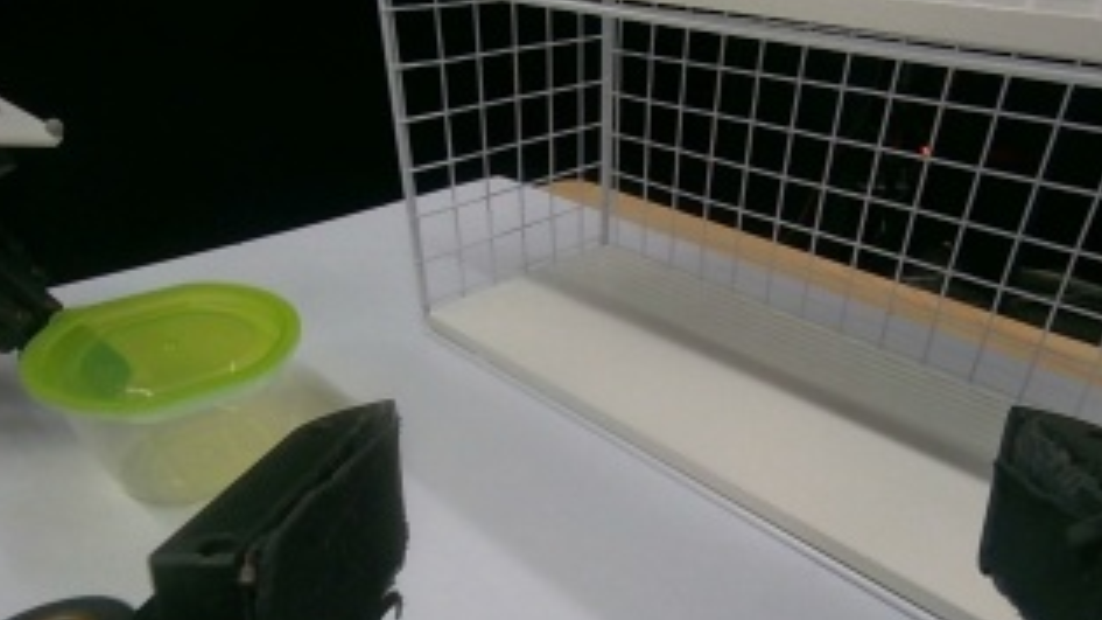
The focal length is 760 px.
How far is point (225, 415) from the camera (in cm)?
31.3
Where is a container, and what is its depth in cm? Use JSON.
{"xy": [215, 408], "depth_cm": 30.5}
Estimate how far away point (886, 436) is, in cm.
35.7
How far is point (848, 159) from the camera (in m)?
0.581
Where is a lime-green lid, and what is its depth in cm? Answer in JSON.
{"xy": [141, 355], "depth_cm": 32.9}
